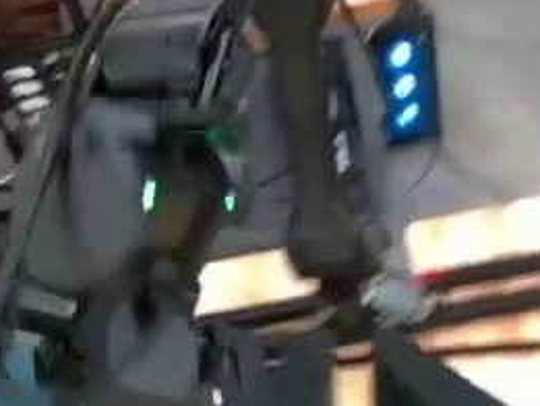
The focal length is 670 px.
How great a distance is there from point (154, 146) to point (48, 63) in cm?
157.1

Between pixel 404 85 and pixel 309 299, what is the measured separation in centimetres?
165.5

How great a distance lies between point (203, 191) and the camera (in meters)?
0.343

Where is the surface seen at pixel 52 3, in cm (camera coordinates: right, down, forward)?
(-54.4, -50.0, 175.7)

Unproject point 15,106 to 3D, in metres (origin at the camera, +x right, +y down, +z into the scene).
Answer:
(-0.660, -0.247, 1.804)

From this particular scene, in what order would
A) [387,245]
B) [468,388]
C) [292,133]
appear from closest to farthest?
[468,388]
[292,133]
[387,245]

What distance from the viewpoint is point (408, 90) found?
2.305 meters

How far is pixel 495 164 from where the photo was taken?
2260 millimetres

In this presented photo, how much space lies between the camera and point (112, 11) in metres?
0.370

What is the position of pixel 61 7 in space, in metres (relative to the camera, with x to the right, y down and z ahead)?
(-0.527, -0.493, 1.768)

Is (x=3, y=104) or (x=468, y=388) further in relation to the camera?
(x=3, y=104)

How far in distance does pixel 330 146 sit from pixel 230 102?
281 millimetres

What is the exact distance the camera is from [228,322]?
776 mm

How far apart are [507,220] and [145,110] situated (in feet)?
1.998

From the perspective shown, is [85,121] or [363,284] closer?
[85,121]

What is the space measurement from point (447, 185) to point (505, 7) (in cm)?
142.9

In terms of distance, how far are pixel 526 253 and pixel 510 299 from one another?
0.254ft

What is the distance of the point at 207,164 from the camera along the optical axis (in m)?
0.342

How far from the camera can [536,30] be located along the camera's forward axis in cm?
298.2

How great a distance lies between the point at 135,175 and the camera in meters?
0.310

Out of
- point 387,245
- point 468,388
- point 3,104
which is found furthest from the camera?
point 3,104

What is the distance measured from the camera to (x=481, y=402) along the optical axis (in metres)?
0.076

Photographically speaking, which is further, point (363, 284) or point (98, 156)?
point (363, 284)
